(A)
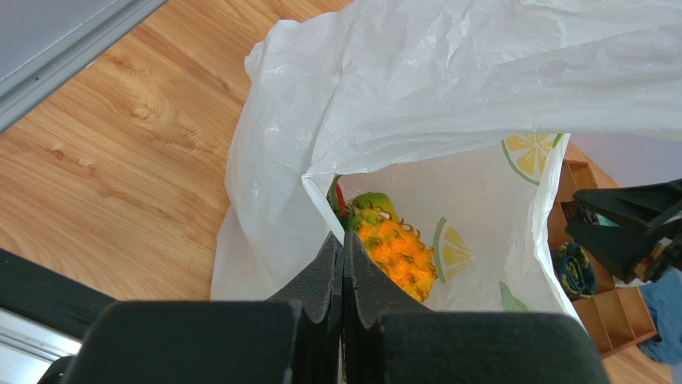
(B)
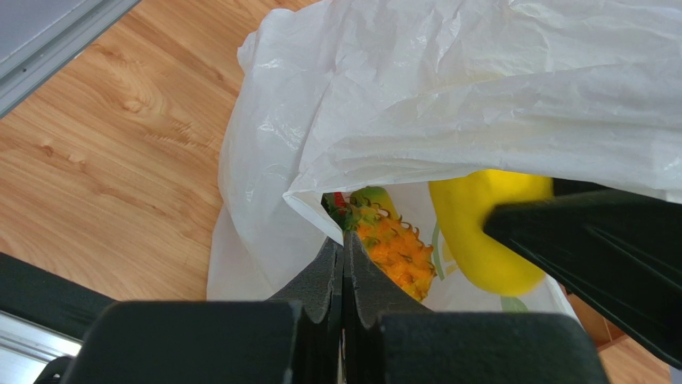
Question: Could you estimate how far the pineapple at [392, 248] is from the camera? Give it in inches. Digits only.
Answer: 11.1

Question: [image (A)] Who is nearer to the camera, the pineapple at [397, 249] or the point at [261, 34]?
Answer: pineapple at [397, 249]

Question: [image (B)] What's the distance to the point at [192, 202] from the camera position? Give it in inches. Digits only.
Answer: 13.8

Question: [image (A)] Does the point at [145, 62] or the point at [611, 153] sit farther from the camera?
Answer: point at [611, 153]

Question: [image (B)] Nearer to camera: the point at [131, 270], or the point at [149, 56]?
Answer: point at [131, 270]

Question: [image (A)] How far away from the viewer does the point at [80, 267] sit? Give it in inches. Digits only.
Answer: 11.5

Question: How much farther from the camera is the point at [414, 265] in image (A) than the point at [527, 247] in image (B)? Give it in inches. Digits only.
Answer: 6.0

